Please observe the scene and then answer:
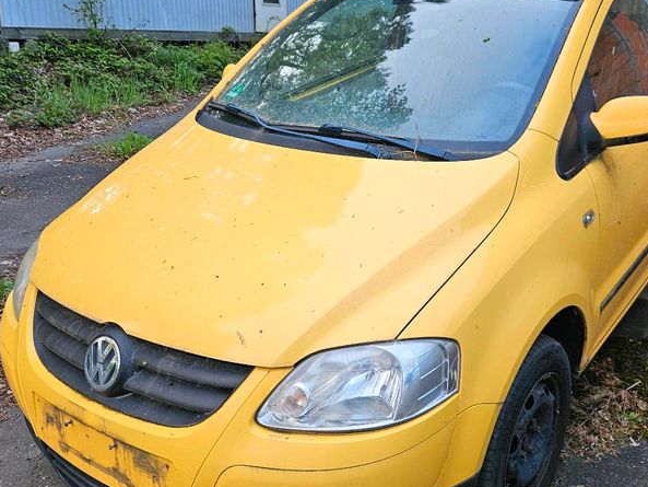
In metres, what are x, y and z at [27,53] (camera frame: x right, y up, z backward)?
(-4.11, 2.67, -10.55)

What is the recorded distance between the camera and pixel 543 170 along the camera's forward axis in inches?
91.6

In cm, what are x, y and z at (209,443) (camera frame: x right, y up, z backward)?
(-29, -51, -188)

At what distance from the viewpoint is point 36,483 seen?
2.88 m

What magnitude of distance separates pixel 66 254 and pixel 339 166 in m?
0.93

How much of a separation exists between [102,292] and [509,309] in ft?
3.93

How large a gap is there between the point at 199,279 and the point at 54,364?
1.79ft

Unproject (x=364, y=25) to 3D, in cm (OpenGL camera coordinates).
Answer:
(18, 96, -315)

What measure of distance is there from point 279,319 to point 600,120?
1390 mm

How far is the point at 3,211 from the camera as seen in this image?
6.13 meters

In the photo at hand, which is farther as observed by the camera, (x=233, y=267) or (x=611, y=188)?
(x=611, y=188)

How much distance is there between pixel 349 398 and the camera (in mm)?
1849

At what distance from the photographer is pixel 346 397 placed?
6.06 feet

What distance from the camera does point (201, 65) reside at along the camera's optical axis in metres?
12.0

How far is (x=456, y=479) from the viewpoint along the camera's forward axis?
1.97 meters

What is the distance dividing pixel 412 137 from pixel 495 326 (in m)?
0.81

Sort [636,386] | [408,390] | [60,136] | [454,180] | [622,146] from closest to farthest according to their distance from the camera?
[408,390]
[454,180]
[622,146]
[636,386]
[60,136]

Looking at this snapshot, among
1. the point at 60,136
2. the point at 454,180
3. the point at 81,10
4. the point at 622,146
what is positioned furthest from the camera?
the point at 81,10

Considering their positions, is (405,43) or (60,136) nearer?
(405,43)

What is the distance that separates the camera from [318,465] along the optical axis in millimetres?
1814

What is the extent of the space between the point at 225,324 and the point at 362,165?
0.78 metres

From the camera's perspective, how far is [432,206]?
2171 millimetres

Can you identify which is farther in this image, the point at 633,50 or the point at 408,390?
the point at 633,50
